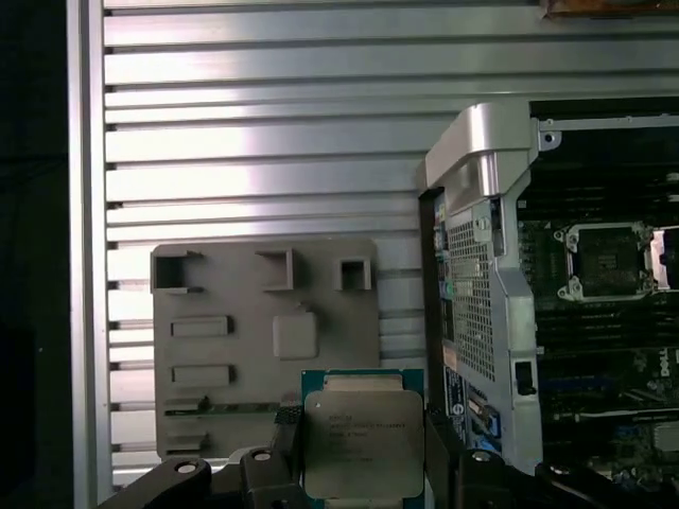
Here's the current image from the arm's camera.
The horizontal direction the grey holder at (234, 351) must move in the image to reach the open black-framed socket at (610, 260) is right.
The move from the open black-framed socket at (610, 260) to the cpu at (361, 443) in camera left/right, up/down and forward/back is 26 centimeters to the left, 6 centimeters down and 25 centimeters back.
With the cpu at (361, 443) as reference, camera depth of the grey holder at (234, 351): farther.
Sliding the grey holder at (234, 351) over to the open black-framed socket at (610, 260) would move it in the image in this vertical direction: up.
